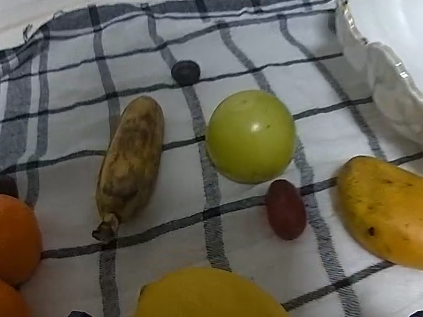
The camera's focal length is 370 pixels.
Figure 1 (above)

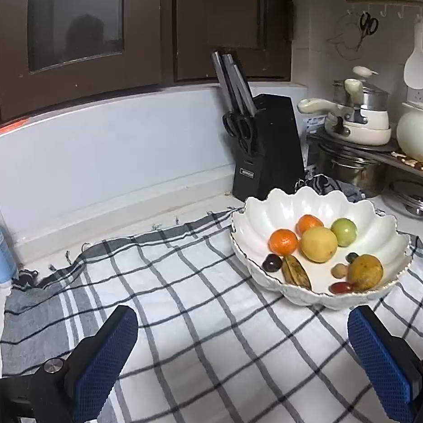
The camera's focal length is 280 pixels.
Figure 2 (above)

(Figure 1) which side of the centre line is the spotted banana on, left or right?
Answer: left
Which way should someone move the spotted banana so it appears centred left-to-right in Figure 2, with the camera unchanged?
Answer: left
